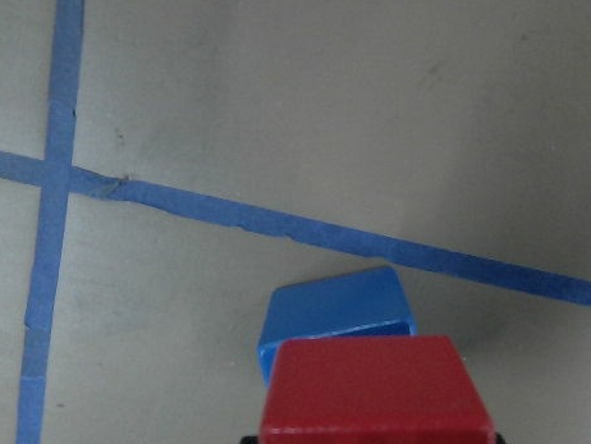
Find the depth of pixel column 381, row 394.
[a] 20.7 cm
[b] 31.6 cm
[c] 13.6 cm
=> c
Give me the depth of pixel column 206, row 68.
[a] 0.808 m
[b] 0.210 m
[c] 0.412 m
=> b
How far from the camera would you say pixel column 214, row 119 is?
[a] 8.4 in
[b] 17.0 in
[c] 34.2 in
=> a
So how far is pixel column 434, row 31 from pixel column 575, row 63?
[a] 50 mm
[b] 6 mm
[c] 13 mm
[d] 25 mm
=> a
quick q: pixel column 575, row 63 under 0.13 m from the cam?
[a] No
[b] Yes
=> a
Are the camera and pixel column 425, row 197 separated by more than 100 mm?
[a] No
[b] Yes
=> b
